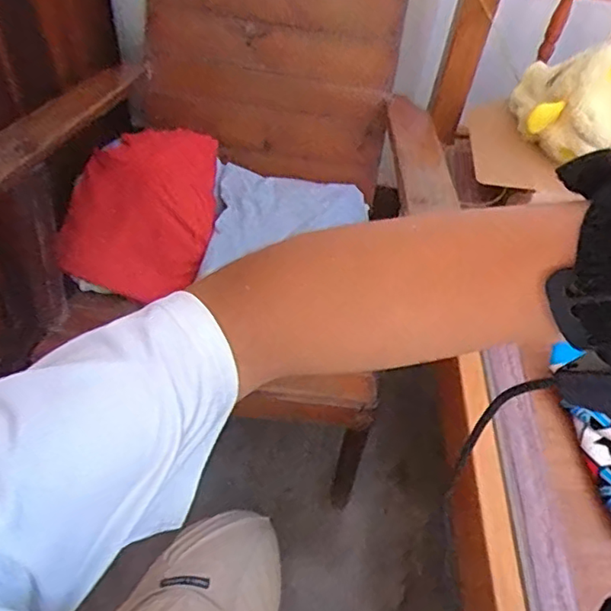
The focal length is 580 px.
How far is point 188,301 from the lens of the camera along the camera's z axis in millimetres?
285

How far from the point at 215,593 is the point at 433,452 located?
1.662 ft

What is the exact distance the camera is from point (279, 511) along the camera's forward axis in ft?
3.33

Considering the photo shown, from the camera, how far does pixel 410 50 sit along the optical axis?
3.318ft

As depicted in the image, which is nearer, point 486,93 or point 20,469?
point 20,469

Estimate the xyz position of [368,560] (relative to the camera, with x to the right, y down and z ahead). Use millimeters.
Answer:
(106, 430, 981)

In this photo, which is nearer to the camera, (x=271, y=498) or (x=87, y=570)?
(x=87, y=570)

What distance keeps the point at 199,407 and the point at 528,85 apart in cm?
89.9

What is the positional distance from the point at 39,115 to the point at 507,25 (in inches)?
32.03

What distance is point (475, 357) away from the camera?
2.432ft

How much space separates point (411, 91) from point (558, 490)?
743 millimetres

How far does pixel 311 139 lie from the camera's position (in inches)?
42.73

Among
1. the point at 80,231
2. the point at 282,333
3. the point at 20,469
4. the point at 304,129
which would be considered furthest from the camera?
the point at 304,129

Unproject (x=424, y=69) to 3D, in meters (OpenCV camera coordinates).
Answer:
(0.217, -0.428, 1.056)

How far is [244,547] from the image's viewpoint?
787 mm

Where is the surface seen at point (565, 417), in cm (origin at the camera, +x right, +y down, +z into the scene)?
(31.7, 13.7, 70.8)

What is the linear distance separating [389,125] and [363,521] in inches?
27.44

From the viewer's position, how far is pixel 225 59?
1.01 m

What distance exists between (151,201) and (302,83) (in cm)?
33.8

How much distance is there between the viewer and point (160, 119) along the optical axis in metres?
1.07

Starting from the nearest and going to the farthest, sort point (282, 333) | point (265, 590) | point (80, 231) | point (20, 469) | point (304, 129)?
point (20, 469)
point (282, 333)
point (265, 590)
point (80, 231)
point (304, 129)

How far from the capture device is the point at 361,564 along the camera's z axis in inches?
38.47

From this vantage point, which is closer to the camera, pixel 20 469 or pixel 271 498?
pixel 20 469
